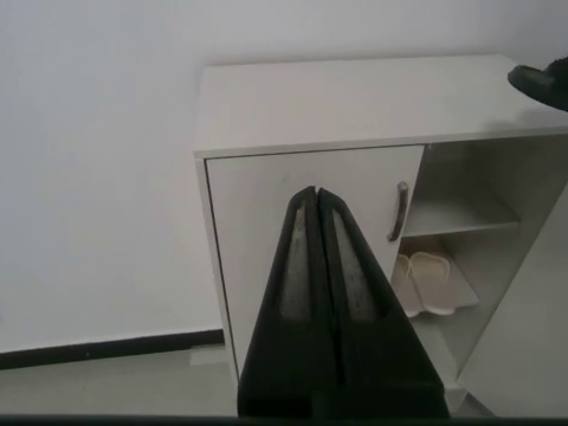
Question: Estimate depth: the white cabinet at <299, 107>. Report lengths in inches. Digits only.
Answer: 17

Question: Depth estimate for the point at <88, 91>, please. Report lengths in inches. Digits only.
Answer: 23

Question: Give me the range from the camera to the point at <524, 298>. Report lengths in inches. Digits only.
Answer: 24

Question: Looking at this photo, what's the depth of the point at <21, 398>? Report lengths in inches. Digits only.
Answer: 35

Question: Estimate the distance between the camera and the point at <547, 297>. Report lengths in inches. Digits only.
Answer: 22

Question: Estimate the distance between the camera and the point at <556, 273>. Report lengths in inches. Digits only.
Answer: 21

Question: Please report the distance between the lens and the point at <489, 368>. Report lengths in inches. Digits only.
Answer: 28

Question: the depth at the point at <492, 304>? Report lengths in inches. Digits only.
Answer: 27

